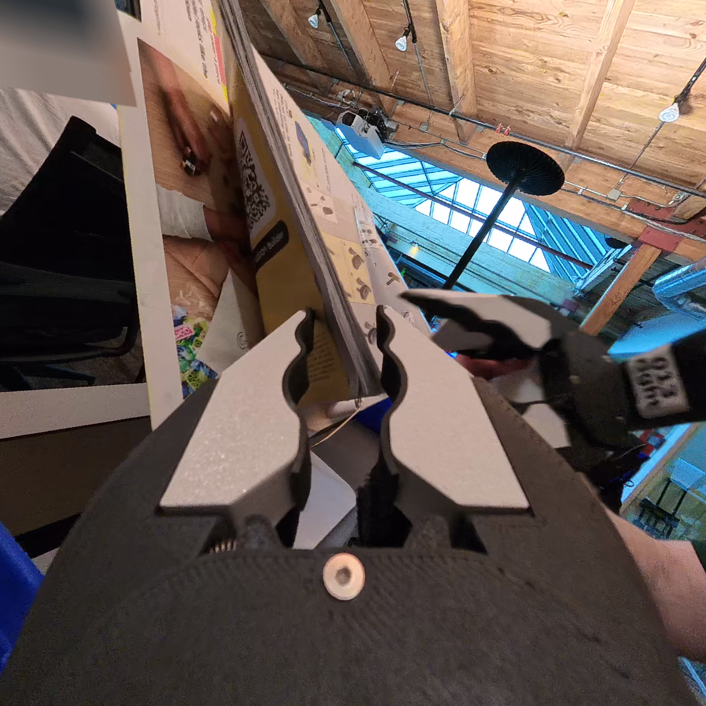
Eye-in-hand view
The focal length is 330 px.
What's the camera's distance to the surface at [137, 191]? Tell me briefly. 13 centimeters or so.
What's the camera's distance to the surface at [680, 488]? Tell me briefly. 349 centimeters or so.
What's the camera's distance to the surface at [578, 387]? Tell me briefly. 20 centimeters or so.
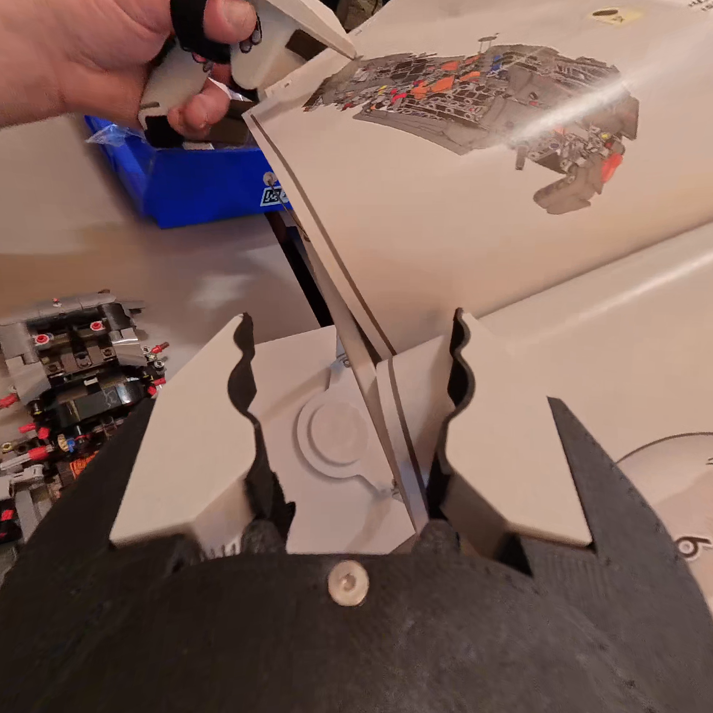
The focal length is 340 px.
What's the camera's distance to the surface at [481, 650]? Tell me briefly. 4 centimeters or so.
What's the camera's distance to the surface at [268, 149]? Tell me briefly. 18 centimeters or so.
What's the camera's distance to the surface at [316, 329]? Tell me briefly. 38 centimeters or so.
